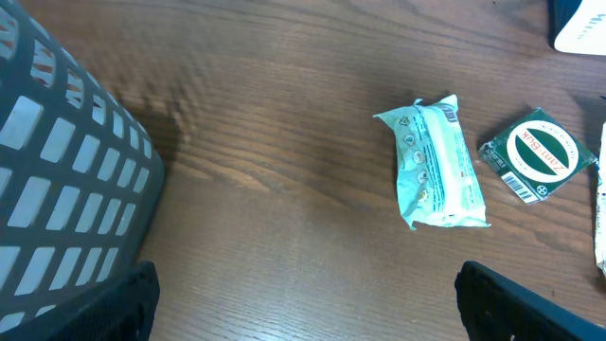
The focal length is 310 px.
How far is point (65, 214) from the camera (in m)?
0.181
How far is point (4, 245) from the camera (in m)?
0.147
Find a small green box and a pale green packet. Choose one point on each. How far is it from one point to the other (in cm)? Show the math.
Small green box: at (535, 155), depth ~ 26.0 cm
Pale green packet: at (440, 200), depth ~ 24.7 cm
Difference in the image plane ~ 9.5 cm
Depth difference = 26.0 - 24.7 = 1.3 cm
Total distance = sqrt(difference in the image plane**2 + depth difference**2) = sqrt(9.5**2 + 1.3**2) = 9.6 cm
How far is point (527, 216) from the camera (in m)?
0.271
